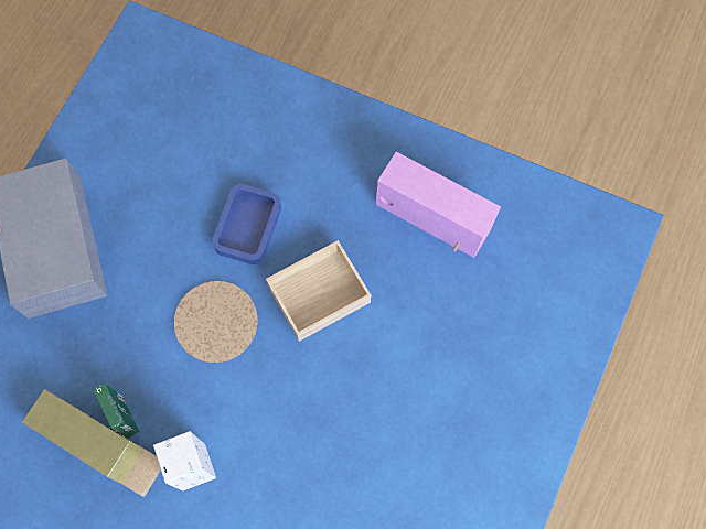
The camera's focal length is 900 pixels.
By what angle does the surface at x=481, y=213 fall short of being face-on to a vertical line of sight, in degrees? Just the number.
0

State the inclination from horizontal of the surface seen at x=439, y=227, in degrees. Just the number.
90

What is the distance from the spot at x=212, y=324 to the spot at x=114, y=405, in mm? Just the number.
161

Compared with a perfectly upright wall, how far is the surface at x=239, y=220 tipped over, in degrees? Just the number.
90

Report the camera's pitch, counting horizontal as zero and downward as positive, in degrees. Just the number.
72

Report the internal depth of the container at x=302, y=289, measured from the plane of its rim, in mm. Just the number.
27

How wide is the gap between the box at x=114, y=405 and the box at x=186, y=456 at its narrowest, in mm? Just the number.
48

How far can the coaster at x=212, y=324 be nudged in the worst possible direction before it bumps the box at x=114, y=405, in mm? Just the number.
89

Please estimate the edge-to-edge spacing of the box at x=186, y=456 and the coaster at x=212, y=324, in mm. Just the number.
95

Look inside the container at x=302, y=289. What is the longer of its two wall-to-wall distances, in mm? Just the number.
91

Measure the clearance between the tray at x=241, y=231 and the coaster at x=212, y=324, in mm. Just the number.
31

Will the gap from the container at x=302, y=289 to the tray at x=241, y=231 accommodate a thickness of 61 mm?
No.

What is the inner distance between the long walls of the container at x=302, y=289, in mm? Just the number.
72

